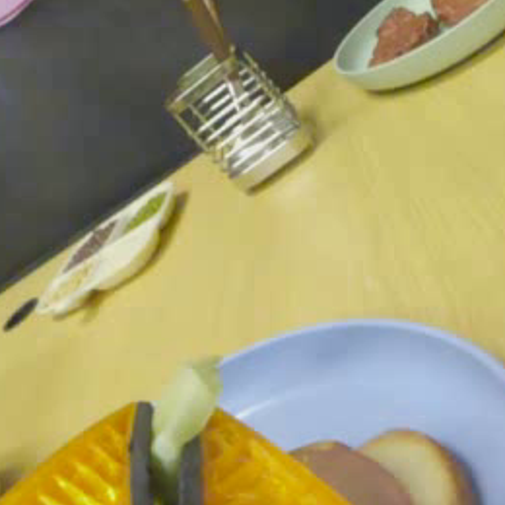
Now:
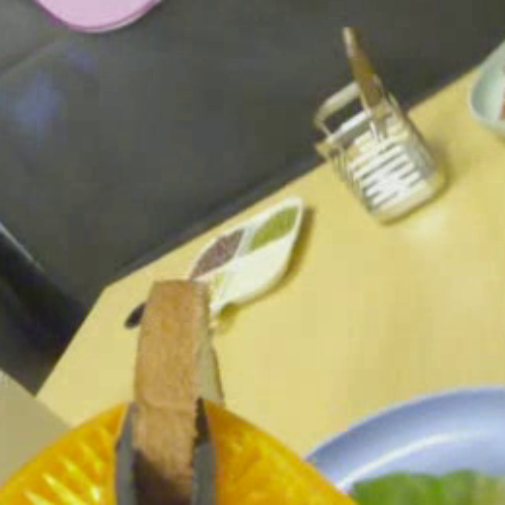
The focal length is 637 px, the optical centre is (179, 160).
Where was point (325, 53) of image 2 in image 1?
[192, 33]
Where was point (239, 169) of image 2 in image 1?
[120, 167]
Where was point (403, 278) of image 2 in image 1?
[267, 240]
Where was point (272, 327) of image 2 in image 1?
[137, 306]
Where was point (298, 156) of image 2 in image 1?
[176, 150]
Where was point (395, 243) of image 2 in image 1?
[260, 208]
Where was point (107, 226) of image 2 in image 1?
out of view
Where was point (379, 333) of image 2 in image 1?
[235, 294]
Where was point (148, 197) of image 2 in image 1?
[29, 199]
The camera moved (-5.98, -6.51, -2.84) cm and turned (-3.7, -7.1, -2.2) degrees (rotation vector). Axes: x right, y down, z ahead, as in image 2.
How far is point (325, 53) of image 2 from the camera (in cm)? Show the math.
In image 1: (192, 33)
Lens distortion: too large to triangulate
Estimated depth ≈ 81.4 cm
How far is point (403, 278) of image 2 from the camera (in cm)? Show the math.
In image 1: (267, 240)
Lens distortion: too large to triangulate
Estimated depth ≈ 45.3 cm
